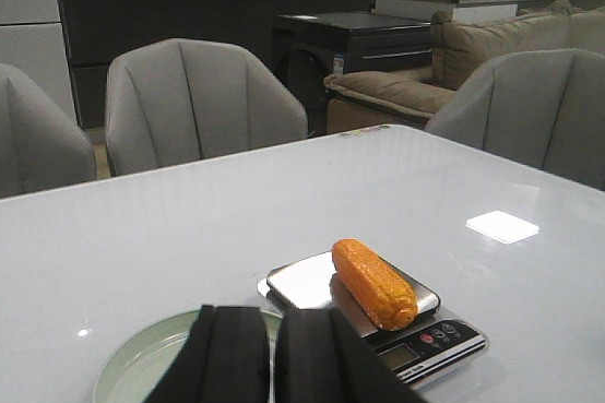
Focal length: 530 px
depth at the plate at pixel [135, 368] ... 47.5 cm
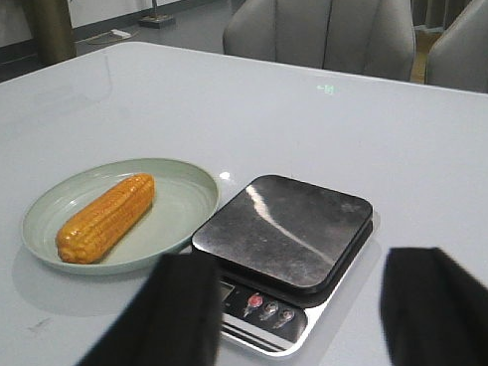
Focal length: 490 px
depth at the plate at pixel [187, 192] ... 56.6 cm
